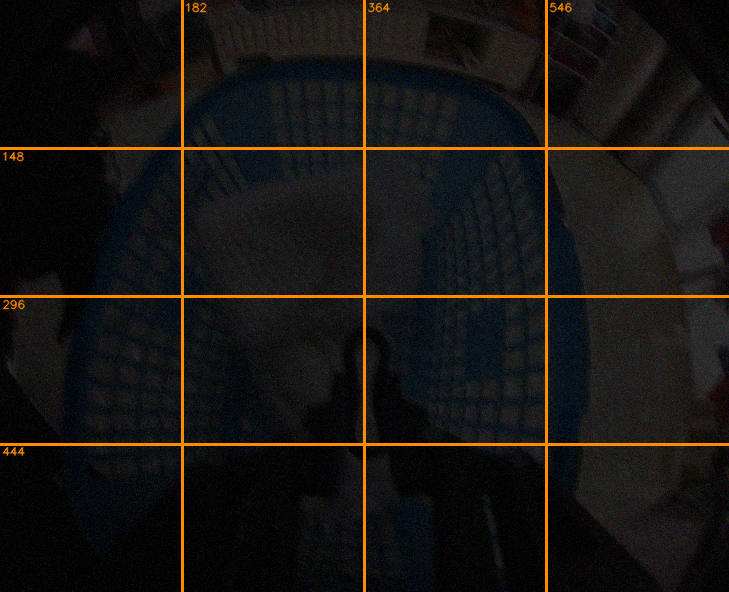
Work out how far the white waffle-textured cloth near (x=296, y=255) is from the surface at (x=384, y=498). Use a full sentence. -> The real-world distance between the white waffle-textured cloth near (x=296, y=255) and the surface at (x=384, y=498) is approximately 15 cm.
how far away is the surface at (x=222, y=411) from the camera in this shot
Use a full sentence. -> The range from the camera to the surface at (x=222, y=411) is 18 cm.
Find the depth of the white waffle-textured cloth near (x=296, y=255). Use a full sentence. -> In this image, the depth of the white waffle-textured cloth near (x=296, y=255) is roughly 14 cm.
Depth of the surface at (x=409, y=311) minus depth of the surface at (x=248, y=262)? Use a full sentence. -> The distance from the camera to the surface at (x=409, y=311) minus the distance to the surface at (x=248, y=262) comes out to 9 cm.
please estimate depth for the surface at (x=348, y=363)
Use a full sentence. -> Relative to the camera, the surface at (x=348, y=363) sits at a depth of 12 cm.
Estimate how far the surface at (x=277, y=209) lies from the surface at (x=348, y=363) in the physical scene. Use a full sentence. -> Measured point to point, the surface at (x=348, y=363) and the surface at (x=277, y=209) are 8 cm apart.
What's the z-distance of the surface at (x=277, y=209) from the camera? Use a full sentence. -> Looking through the camera, the surface at (x=277, y=209) is about 13 cm away.
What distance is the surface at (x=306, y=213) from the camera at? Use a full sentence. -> The camera's distance to the surface at (x=306, y=213) comes out to 13 cm.
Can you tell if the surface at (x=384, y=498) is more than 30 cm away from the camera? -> No
